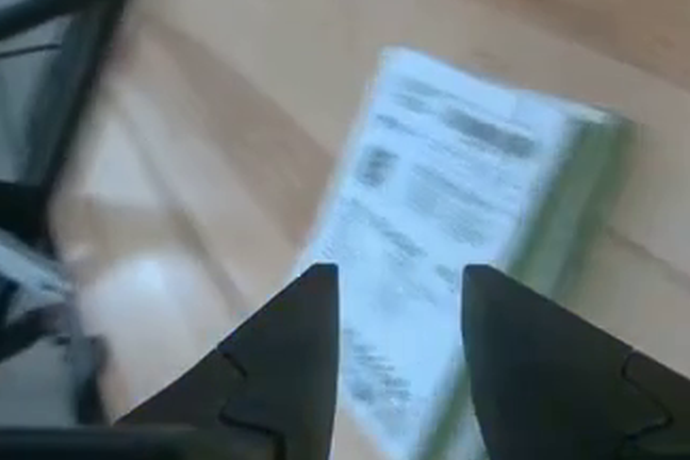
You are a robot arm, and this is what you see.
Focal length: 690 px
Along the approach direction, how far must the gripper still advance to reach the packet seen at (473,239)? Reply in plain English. Approximately 8.4 cm.
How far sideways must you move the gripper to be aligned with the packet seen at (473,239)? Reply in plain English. Roughly 2.8 cm right.
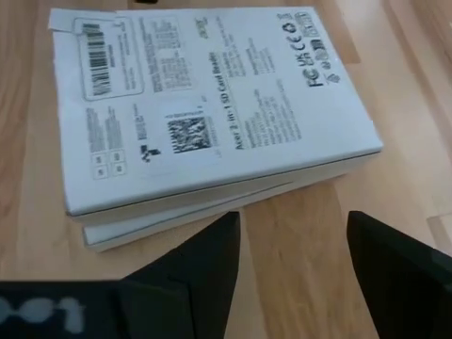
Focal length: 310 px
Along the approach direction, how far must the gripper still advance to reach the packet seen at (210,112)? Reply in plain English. Approximately 1.8 cm.
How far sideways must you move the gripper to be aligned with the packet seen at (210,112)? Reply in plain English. Roughly 3.2 cm left.
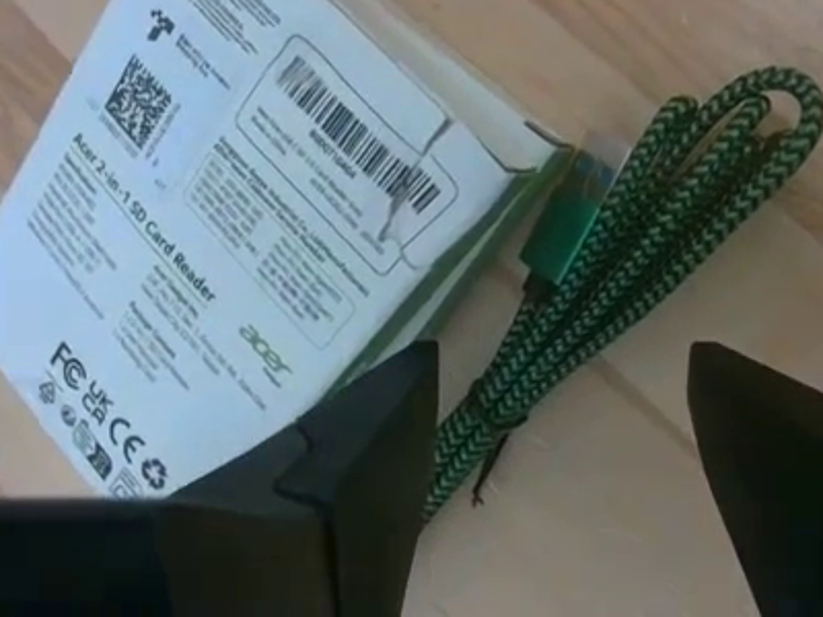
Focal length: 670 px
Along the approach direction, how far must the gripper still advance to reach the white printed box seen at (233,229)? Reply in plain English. Approximately 2.0 cm.
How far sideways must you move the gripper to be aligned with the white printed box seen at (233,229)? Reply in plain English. Roughly 6.0 cm left.
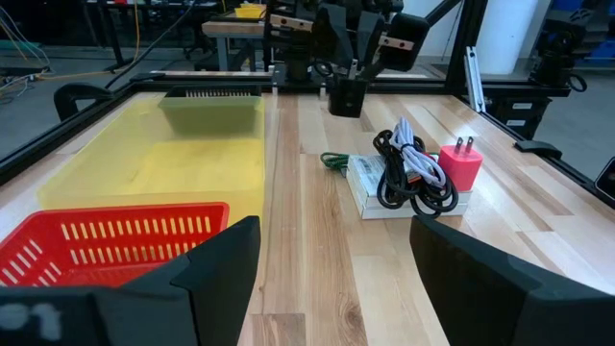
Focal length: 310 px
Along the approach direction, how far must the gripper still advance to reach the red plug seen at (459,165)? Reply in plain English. Approximately 19.7 cm.
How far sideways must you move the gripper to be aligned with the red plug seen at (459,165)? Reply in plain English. Roughly 13.8 cm right.
